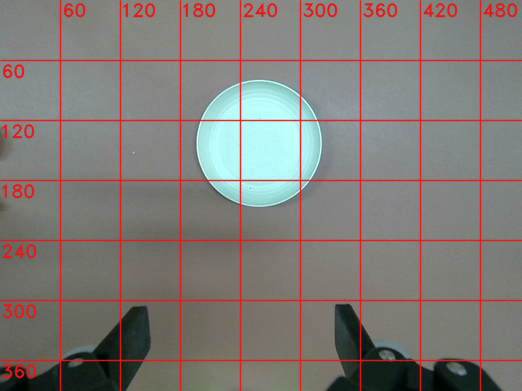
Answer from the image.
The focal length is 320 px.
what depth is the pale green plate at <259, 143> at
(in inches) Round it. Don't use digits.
Twenty-three inches
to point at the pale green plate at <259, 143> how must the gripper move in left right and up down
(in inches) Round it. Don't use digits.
Right zero inches, then up four inches
